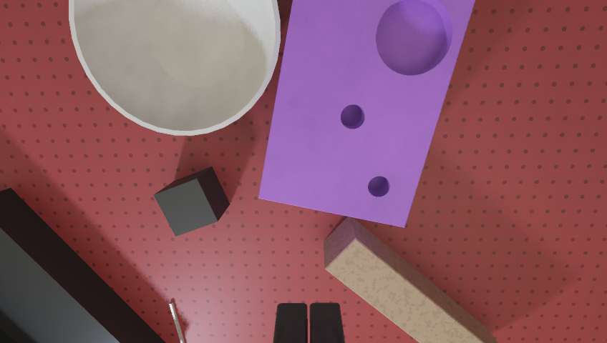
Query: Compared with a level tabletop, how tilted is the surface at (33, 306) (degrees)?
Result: ~0°.
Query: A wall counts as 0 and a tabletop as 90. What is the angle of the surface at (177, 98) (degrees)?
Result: ~44°.
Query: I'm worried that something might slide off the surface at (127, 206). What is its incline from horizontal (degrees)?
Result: ~0°.
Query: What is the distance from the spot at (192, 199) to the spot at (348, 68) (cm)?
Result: ~13.4cm.
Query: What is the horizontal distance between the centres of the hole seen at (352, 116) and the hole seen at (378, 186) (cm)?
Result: ~4.1cm.
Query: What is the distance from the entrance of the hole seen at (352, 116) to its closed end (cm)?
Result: ~1.2cm.
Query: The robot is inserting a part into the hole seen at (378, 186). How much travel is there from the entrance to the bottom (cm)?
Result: ~1.1cm.
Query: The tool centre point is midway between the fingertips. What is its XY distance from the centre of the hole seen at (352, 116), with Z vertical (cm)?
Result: ~5.6cm.
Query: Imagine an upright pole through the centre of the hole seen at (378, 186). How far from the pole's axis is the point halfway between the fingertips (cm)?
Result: ~3.9cm.
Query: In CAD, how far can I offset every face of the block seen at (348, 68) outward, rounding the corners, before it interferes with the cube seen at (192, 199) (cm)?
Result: ~4.4cm.
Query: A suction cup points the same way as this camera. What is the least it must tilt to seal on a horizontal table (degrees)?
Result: ~15°.
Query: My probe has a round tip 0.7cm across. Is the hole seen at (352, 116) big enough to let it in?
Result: Yes.
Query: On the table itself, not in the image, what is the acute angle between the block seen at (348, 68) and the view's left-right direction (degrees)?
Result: ~79°.
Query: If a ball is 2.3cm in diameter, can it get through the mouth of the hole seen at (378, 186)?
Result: No.
